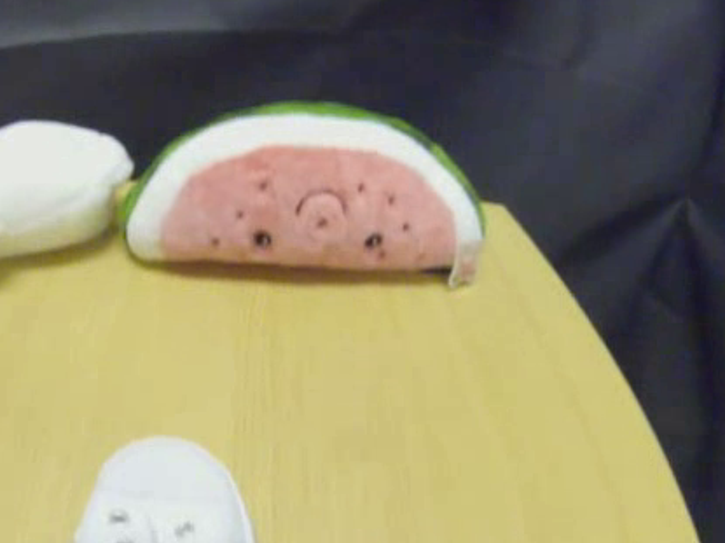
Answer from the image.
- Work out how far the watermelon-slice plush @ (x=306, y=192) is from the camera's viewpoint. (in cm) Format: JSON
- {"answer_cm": 40.0}
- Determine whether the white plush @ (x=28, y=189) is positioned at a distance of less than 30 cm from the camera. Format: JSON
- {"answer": false}
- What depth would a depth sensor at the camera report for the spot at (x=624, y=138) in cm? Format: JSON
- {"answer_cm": 78.4}
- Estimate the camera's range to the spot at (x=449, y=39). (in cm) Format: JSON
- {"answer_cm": 66.6}
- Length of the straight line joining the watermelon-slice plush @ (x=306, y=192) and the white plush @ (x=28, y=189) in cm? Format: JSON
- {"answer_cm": 21.6}
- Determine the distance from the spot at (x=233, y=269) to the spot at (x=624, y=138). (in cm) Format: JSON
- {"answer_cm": 67.4}
